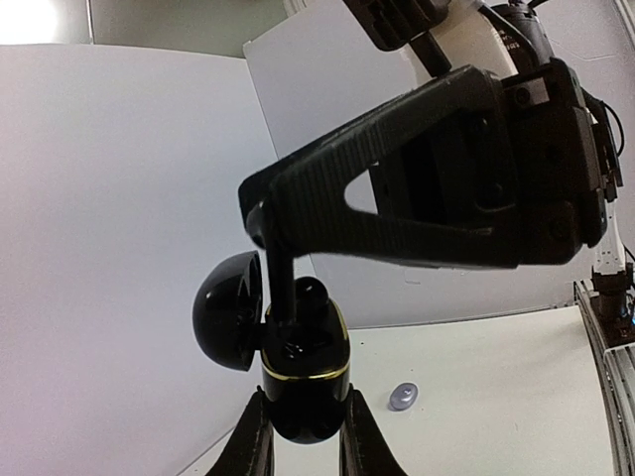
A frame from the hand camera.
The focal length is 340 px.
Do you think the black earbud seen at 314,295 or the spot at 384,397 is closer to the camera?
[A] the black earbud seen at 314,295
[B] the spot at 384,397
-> [A] the black earbud seen at 314,295
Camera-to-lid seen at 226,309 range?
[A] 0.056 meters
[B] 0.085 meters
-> [B] 0.085 meters
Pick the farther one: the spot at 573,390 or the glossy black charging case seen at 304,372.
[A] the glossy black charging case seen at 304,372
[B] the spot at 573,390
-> [B] the spot at 573,390
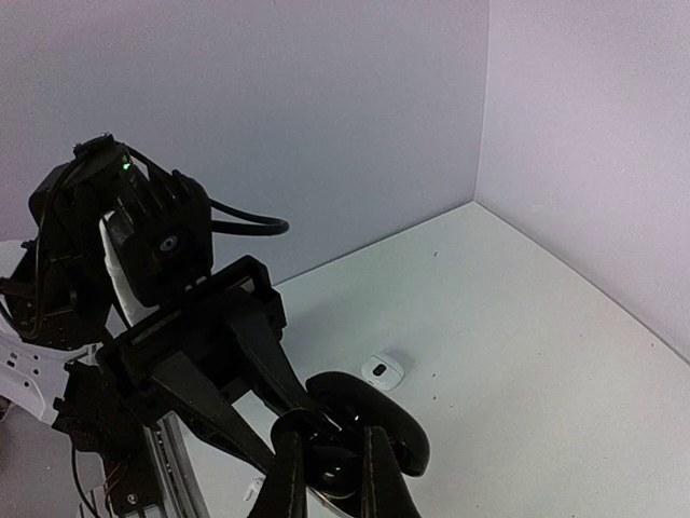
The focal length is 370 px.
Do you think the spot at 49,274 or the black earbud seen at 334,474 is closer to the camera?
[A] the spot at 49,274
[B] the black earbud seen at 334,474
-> [B] the black earbud seen at 334,474
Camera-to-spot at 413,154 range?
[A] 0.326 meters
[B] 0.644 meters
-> [B] 0.644 meters
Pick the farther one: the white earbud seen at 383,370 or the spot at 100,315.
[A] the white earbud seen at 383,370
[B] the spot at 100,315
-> [A] the white earbud seen at 383,370
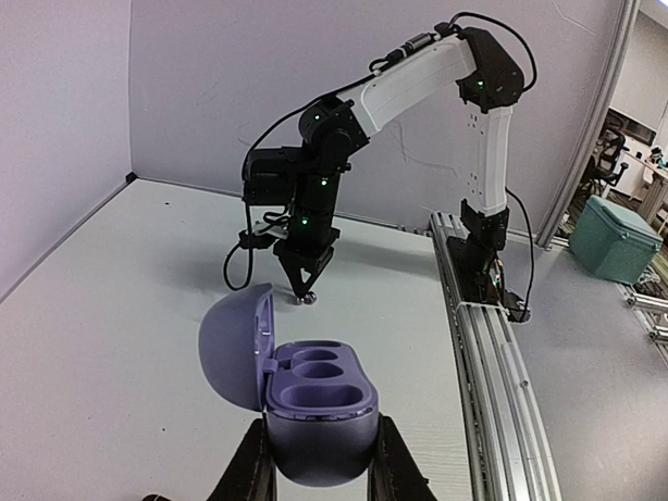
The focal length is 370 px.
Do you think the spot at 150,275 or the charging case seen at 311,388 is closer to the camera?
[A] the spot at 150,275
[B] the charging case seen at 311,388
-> [B] the charging case seen at 311,388
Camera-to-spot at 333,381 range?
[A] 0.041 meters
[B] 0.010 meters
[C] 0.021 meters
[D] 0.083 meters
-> [D] 0.083 meters
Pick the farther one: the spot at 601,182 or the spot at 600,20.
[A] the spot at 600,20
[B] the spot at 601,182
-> [B] the spot at 601,182
